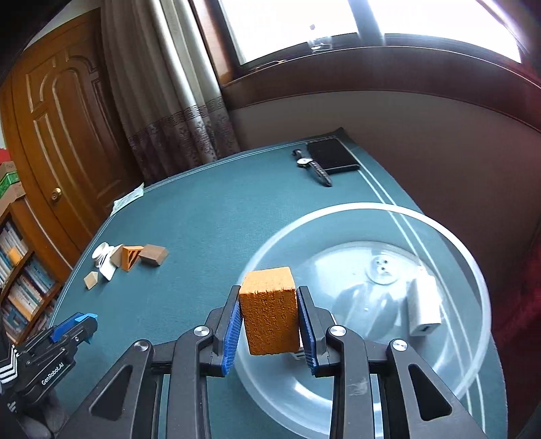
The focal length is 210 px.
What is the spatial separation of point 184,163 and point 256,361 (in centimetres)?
92.3

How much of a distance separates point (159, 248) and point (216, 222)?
105mm

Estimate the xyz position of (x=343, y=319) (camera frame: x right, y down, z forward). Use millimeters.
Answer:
(61, 71, 162)

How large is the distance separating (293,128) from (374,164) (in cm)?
34.9

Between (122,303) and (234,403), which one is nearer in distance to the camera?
(234,403)

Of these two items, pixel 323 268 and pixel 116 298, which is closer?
pixel 323 268

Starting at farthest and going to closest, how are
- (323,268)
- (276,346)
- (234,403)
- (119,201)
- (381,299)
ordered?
(119,201) > (323,268) > (381,299) > (234,403) > (276,346)

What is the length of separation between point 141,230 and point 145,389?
0.429 meters

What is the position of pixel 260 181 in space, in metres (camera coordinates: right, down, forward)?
(-0.023, -0.108, 0.391)

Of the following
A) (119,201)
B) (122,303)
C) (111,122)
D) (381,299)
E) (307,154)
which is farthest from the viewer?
(111,122)

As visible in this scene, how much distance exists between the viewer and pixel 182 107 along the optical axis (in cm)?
64.6

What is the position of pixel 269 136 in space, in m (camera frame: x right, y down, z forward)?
(-0.010, -0.354, 0.669)

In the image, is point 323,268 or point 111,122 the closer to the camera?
point 323,268

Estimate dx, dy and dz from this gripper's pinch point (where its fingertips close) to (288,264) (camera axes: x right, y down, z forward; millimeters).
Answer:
(16, -9, 87)

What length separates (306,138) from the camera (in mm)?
512

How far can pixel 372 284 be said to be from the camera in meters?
0.178

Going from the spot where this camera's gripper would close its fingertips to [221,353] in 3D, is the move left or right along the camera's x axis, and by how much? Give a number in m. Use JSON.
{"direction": "left", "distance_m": 0.021}

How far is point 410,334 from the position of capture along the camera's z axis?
4.98 inches

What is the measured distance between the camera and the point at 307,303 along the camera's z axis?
0.330 feet

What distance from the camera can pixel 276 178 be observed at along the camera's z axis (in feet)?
1.258

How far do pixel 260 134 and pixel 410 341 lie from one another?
739 millimetres

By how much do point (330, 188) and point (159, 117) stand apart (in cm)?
85.5

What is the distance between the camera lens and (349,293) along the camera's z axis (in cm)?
18.0

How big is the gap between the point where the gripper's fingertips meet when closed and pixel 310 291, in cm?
7.7

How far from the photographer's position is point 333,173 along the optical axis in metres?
0.344

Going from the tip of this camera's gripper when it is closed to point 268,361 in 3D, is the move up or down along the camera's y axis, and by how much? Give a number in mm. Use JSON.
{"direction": "down", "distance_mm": 63}

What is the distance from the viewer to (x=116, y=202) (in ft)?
1.953
